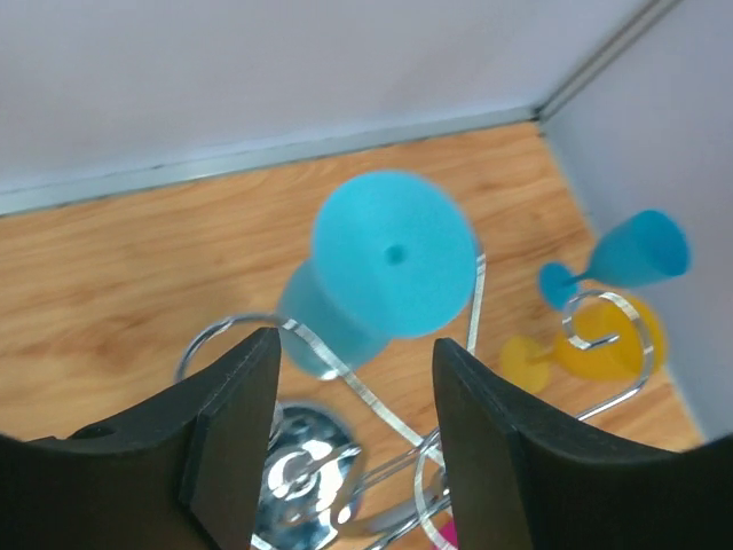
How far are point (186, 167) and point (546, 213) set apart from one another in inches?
19.95

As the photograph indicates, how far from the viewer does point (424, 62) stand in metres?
0.585

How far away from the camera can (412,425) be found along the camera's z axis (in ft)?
1.788

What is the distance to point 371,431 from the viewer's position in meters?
0.525

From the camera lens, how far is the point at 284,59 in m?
0.478

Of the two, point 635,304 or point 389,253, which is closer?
point 389,253

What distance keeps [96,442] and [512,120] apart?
831 millimetres

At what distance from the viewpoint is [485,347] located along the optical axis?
2.020ft

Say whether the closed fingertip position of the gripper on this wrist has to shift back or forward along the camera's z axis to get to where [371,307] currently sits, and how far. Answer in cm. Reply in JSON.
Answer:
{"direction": "forward", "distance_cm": 5.5}

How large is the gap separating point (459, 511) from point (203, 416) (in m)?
0.060

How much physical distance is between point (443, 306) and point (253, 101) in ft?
1.304

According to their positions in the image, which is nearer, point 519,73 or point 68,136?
point 68,136

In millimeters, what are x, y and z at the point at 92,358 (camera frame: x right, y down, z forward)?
(-255, 77, 451)

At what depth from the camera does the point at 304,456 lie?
471mm

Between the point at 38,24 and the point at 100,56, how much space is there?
51 mm

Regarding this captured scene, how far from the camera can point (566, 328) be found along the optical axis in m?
0.527

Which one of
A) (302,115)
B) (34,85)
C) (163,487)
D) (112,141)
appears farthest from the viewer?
(302,115)

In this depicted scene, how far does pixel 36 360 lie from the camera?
432 millimetres

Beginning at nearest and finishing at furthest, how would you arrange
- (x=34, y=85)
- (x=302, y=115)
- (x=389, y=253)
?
(x=389, y=253) → (x=34, y=85) → (x=302, y=115)

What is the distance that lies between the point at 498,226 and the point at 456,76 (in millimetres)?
208

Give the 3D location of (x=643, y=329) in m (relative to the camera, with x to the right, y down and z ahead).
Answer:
(0.274, 0.054, 0.492)

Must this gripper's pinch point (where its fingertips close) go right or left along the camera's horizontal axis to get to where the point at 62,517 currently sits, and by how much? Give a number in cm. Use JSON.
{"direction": "left", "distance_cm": 2.5}

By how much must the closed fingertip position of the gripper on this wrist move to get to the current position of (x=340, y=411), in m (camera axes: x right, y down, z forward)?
(-0.023, 0.124, 0.371)

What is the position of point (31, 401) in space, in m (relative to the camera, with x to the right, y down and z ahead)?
(-0.293, 0.111, 0.421)

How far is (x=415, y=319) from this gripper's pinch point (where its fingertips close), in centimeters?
6.1

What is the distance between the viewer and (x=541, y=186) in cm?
75.4

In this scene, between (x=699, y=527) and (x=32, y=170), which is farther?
(x=32, y=170)
